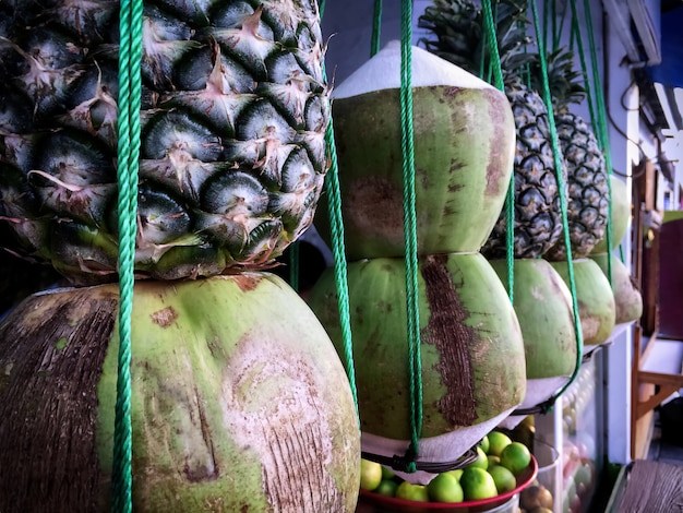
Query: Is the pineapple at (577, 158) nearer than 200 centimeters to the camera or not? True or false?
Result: true
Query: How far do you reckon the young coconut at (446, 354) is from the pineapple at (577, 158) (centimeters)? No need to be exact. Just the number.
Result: 42
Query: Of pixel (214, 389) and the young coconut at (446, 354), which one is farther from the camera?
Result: young coconut at (446, 354)
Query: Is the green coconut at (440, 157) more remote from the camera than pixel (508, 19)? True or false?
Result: false
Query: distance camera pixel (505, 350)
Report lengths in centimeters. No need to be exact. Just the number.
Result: 59
